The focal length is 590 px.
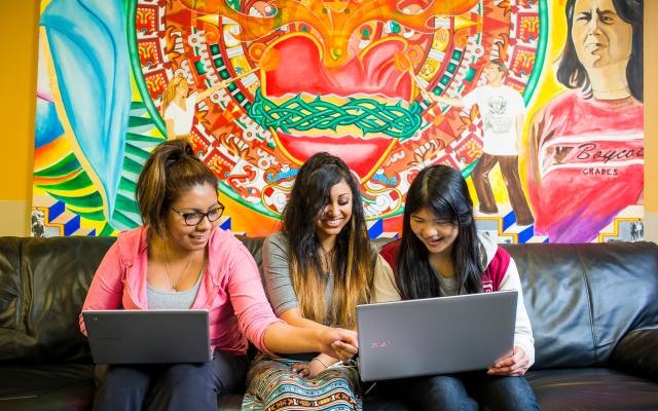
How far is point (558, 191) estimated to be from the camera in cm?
239

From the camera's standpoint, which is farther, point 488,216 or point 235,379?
point 488,216

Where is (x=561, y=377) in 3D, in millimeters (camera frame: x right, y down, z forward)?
(725, 536, 1852)

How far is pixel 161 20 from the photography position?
2.31m

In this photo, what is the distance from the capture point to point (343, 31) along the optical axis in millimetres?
2354

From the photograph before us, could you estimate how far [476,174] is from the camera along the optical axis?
7.80 ft

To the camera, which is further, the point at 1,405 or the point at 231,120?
the point at 231,120

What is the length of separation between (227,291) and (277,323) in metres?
0.22

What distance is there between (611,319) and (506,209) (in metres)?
0.57

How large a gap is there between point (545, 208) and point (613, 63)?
0.65 m

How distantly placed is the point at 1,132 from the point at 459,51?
182 cm

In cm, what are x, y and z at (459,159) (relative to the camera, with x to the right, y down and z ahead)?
(52, -18, 237)

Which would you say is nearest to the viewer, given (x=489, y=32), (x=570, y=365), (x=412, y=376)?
(x=412, y=376)

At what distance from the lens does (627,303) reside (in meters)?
2.05

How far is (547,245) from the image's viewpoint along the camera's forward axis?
218 centimetres

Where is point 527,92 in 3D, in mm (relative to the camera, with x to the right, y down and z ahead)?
(800, -453, 2391)

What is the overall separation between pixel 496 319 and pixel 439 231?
1.07 ft

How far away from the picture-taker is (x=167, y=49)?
7.57 ft

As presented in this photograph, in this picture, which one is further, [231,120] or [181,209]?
[231,120]

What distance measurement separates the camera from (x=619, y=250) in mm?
2158

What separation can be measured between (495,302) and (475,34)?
1.36 metres

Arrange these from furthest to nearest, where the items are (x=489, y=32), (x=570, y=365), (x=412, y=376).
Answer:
(x=489, y=32)
(x=570, y=365)
(x=412, y=376)

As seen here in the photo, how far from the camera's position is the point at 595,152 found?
2.40m
